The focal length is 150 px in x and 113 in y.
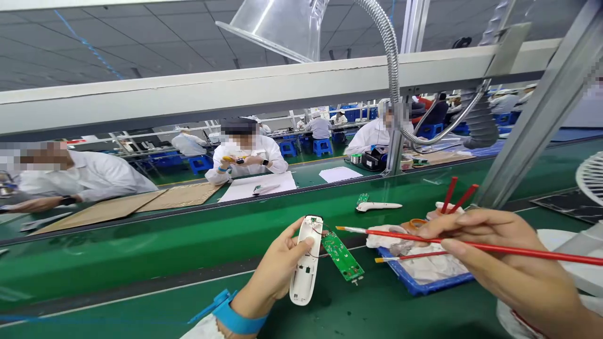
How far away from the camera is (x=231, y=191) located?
0.777 m

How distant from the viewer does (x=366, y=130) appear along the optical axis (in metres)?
1.104

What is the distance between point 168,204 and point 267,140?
706 mm

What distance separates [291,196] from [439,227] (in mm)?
559

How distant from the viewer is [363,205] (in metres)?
0.508

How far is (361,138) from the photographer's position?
113.8 cm

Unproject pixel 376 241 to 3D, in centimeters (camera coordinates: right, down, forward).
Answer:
(15.5, 20.0, 30.2)

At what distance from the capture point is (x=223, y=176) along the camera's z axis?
83.3cm

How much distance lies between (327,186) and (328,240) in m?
0.464

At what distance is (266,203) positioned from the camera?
645 millimetres

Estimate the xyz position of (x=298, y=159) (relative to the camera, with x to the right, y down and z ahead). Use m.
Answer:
(-0.129, -0.458, 5.669)

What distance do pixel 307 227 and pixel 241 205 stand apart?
479mm

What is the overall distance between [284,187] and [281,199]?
10.6cm

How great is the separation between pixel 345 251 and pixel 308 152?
538.0cm

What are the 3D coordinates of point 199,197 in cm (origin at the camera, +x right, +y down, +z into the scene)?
(-53.4, 19.9, 76.2)

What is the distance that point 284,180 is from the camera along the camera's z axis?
840mm

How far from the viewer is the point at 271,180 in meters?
0.861

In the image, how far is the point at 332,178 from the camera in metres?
0.794
